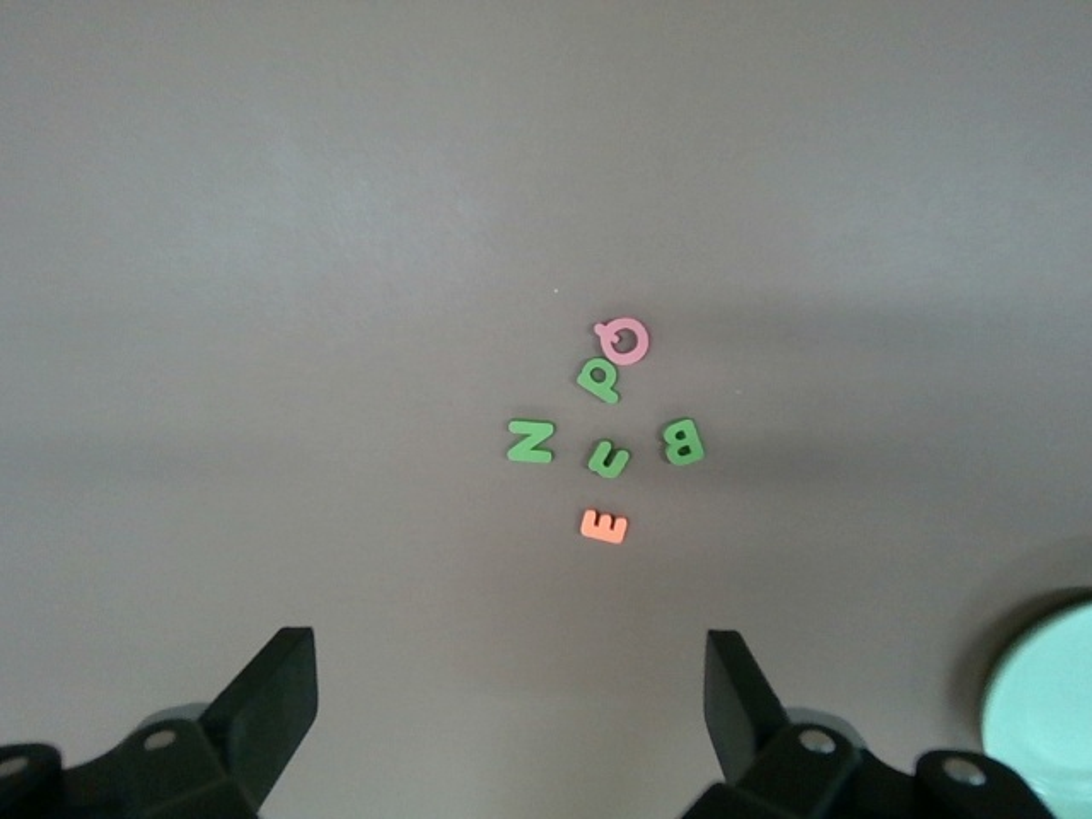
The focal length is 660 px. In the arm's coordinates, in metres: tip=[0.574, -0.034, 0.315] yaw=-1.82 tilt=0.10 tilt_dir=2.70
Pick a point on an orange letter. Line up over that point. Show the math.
Orange letter: pixel (604, 528)
Going straight down, the gripper lands at: (545, 424)
Gap right in the picture ≈ 0.043 m
Gap up in the picture ≈ -0.079 m
Picture right, in the arm's axes = (cos(yaw), sin(yaw)) = (cos(-1.82), sin(-1.82)) = (-0.247, -0.969)
Picture up, in the arm's axes = (-sin(yaw), cos(yaw)) = (0.969, -0.247)
Move = gap right × picture right + gap up × picture up = 0.043 × (-0.247, -0.969) + (-0.079) × (0.969, -0.247) = (-0.087, -0.022) m
Goal = tip + move = (0.574, -0.034) + (-0.087, -0.022) = (0.487, -0.056) m
Length of the move = √((-0.087)² + (-0.022)²) = 0.090 m
Lined up already (within 0.02 m)? 0.090 ≥ 0.02, so no
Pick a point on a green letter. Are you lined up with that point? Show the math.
Green letter: pixel (685, 451)
Going straight down, the gripper lands at: (545, 424)
Gap right in the picture ≈ 0.101 m
Gap up in the picture ≈ -0.022 m
Picture right, in the arm's axes = (cos(yaw), sin(yaw)) = (cos(-1.82), sin(-1.82)) = (-0.247, -0.969)
Picture up, in the arm's axes = (-sin(yaw), cos(yaw)) = (0.969, -0.247)
Move = gap right × picture right + gap up × picture up = 0.101 × (-0.247, -0.969) + (-0.022) × (0.969, -0.247) = (-0.046, -0.092) m
Goal = tip + move = (0.574, -0.034) + (-0.046, -0.092) = (0.528, -0.126) m
Length of the move = √((-0.046)² + (-0.092)²) = 0.103 m
Lined up (within 0.02 m)? 0.103 ≥ 0.02, so no
